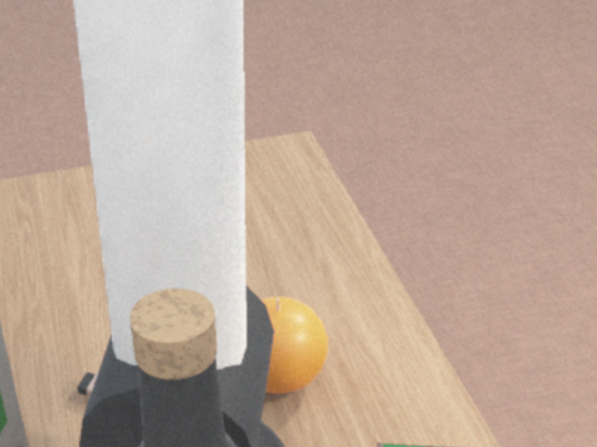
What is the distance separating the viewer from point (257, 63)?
9.368ft

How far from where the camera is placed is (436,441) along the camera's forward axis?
2.350 feet

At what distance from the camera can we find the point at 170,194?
0.483m

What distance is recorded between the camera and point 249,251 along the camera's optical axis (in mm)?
899

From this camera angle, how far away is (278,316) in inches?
28.53

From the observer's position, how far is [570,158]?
2.426 metres

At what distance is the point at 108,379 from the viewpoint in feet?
1.817

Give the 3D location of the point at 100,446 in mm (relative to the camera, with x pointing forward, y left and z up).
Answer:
(562, 109, -124)

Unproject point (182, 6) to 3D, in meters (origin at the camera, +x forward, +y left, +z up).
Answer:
(0.432, 0.048, 0.091)

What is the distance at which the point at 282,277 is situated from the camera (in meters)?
0.867

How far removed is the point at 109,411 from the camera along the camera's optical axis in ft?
1.790
